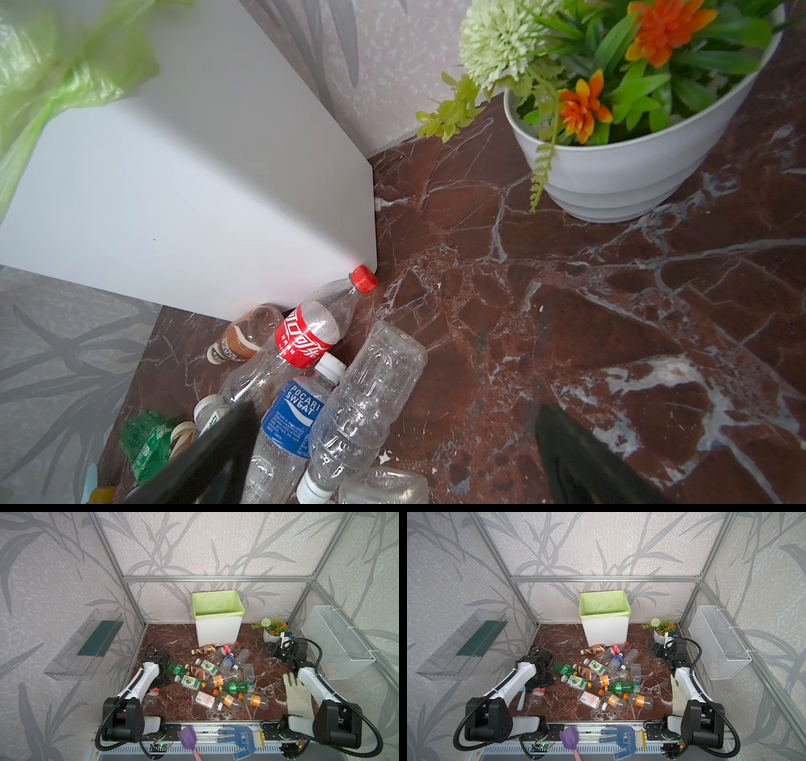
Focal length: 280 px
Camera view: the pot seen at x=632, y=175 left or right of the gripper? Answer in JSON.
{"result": "right"}
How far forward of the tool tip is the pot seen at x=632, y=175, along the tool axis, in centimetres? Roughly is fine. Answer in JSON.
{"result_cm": 11}
